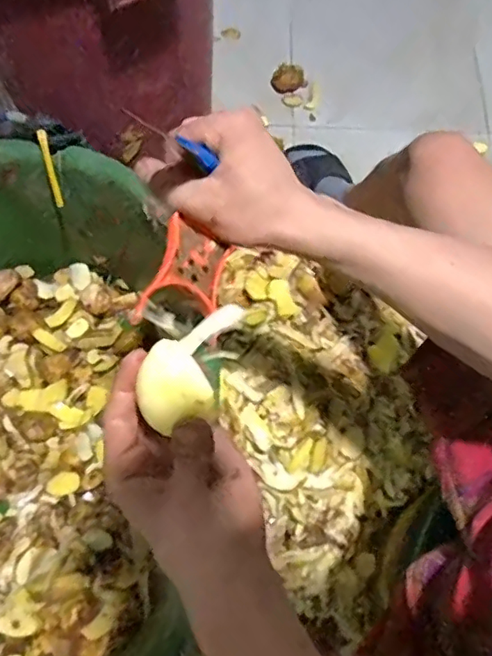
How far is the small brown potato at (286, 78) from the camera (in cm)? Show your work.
Opposite edges: (270, 81), (306, 81)
Real size ≈ 7.4 cm
Apparent size = 306 - 270 = 36 px
Focal length ≈ 550 px
Depth = focal length * real size / apparent size = 550 * 7.4 / 36 = 113.1 cm
